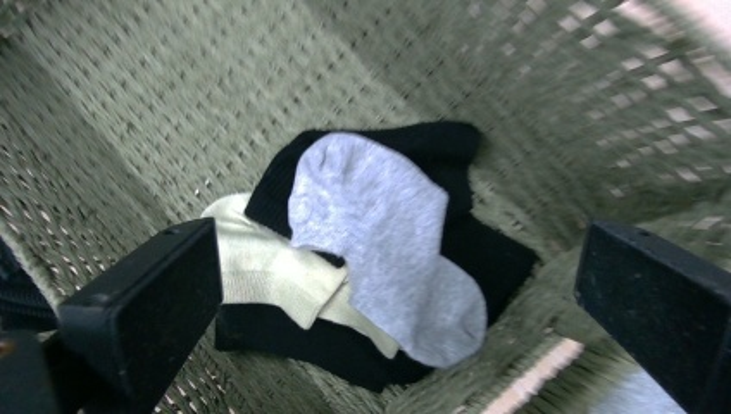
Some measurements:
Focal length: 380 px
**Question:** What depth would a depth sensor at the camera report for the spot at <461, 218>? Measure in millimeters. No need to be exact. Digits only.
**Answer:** 215

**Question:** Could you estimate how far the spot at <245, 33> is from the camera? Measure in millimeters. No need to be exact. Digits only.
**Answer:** 257

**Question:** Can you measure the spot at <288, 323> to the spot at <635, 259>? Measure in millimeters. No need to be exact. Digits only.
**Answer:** 184

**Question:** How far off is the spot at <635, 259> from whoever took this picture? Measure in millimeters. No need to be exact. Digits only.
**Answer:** 75

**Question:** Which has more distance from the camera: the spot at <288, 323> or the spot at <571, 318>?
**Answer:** spot at <288, 323>

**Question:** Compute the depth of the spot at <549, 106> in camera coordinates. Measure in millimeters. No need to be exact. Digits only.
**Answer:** 200

